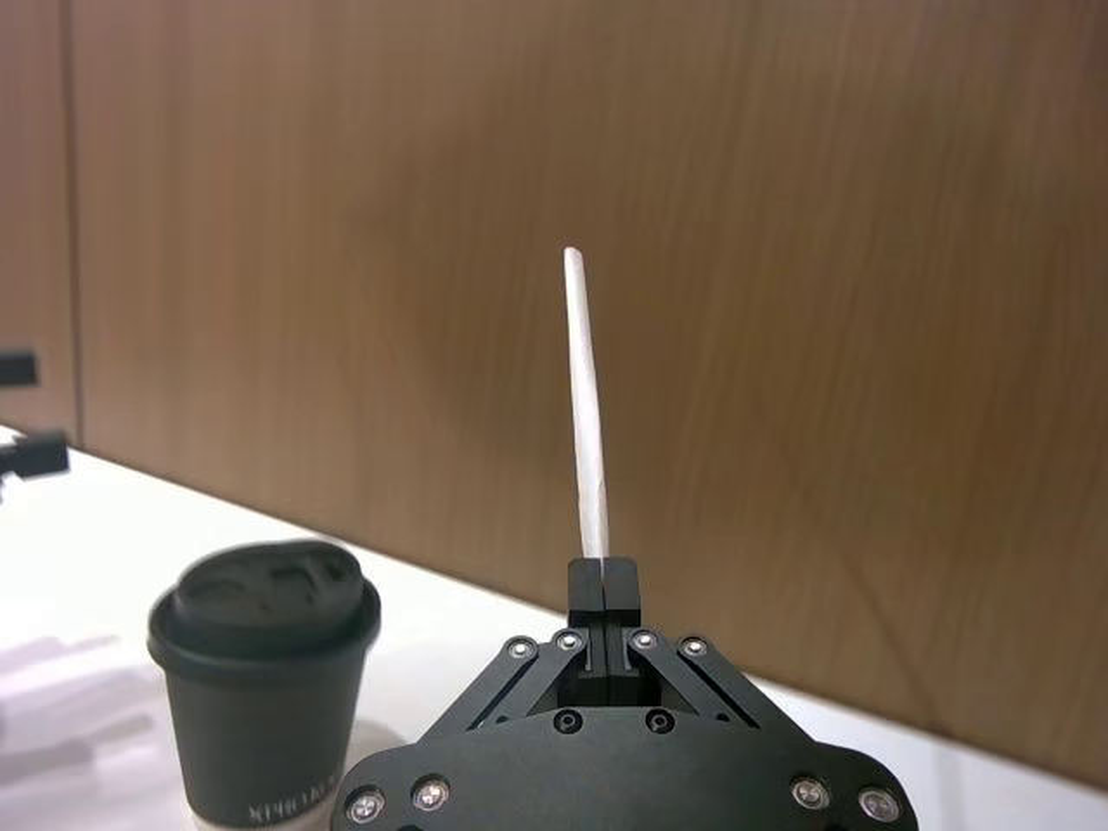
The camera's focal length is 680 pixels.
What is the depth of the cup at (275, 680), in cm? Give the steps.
True size: about 7.4 cm
Edge pixels: (170, 708), (366, 657)
Size in the image = sqrt((366 - 170)^2 + (708 - 657)^2) = 203 px
Distance = focal length * true size / size in the image = 680 * 7.4 / 203 = 24.8 cm
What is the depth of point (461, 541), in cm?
51.1
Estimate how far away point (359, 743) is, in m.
0.344
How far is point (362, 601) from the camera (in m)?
0.286
